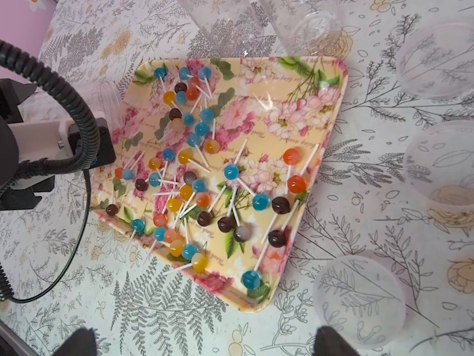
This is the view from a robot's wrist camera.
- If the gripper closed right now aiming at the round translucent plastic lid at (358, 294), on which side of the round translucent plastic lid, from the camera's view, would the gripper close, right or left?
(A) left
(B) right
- (A) left
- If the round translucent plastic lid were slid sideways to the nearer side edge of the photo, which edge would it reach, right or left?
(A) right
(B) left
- (A) right
